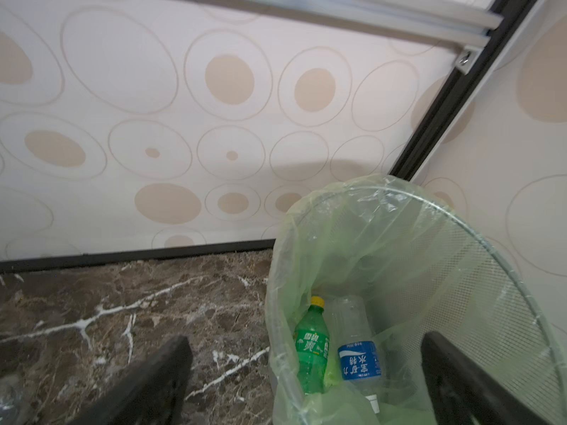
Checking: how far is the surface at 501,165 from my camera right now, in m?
0.291 m from the camera.
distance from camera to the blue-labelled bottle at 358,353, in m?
Roughly 0.388 m.
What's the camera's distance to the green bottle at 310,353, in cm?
Approximately 38.0 cm.
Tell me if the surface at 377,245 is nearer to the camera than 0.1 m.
No
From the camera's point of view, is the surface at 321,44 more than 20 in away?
No
